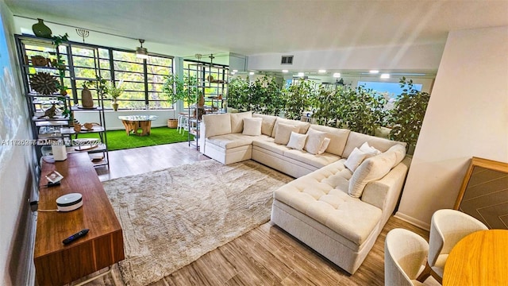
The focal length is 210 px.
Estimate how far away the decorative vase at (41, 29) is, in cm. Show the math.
Edge pixels: (31, 29), (50, 29)
Physical size across the line of sight ≈ 25.8 cm
Apparent size = 50 - 31 = 19 px
Depth = focal length · physical size / apparent size = 210 · 25.8 / 19 = 285.2 cm
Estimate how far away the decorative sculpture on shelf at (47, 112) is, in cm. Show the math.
Edge pixels: (54, 103), (40, 118)
Physical size across the line of sight ≈ 29.8 cm
Apparent size = √((54 - 40)² + (118 - 103)²) = 21 px
Depth = focal length · physical size / apparent size = 210 · 29.8 / 21 = 298.0 cm
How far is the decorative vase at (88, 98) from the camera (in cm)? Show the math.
Edge pixels: (85, 86), (88, 108)
Physical size across the line of sight ≈ 35.7 cm
Apparent size = √((88 - 85)² + (108 - 86)²) = 22 px
Depth = focal length · physical size / apparent size = 210 · 35.7 / 22 = 340.8 cm
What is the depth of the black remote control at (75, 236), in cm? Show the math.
Edge pixels: (62, 243), (89, 229)
Physical size across the line of sight ≈ 20.3 cm
Apparent size = √((89 - 62)² + (243 - 229)²) = 30 px
Depth = focal length · physical size / apparent size = 210 · 20.3 / 30 = 142.1 cm
